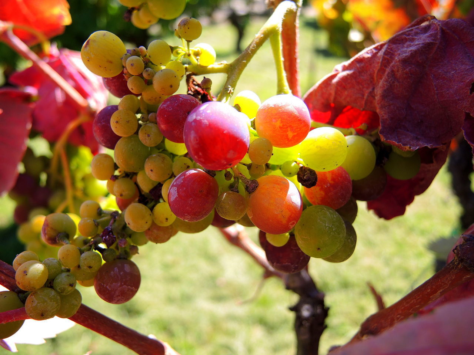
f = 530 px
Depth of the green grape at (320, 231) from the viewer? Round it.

About 14 centimetres.

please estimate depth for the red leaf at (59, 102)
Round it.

About 27 centimetres.

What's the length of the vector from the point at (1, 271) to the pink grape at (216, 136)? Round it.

About 7 centimetres.

